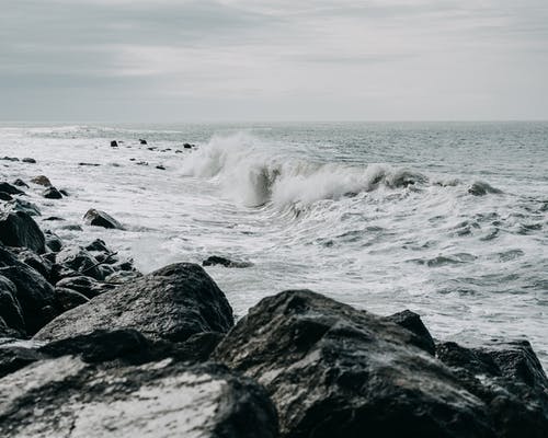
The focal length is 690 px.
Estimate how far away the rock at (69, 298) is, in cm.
812.5
